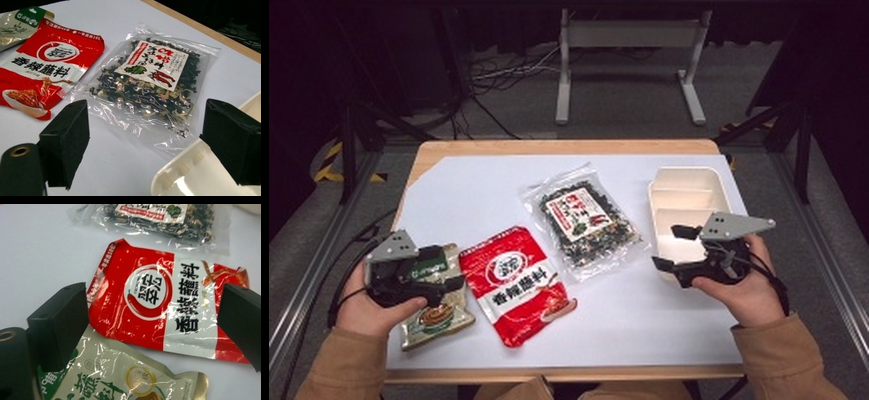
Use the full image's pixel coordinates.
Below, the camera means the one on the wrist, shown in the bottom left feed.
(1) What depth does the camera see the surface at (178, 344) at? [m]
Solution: 0.193 m
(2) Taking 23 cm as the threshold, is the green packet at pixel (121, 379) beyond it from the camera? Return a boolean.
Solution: false
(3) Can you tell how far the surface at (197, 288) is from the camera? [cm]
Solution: 23.4 cm
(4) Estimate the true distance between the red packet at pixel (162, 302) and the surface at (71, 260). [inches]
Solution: 5.8 in
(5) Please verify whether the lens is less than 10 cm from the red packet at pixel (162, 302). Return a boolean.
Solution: false
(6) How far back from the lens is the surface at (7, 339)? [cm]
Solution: 6.7 cm
